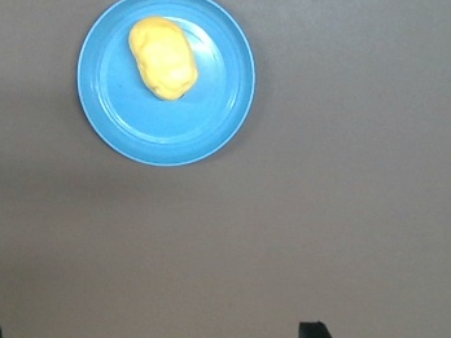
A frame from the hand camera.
distance from the plate @ (213,117) to the potato @ (163,58) - 97 millimetres.
the potato @ (163,58) span - 91 millimetres.
width of the potato @ (163,58) in scene - 61 millimetres.
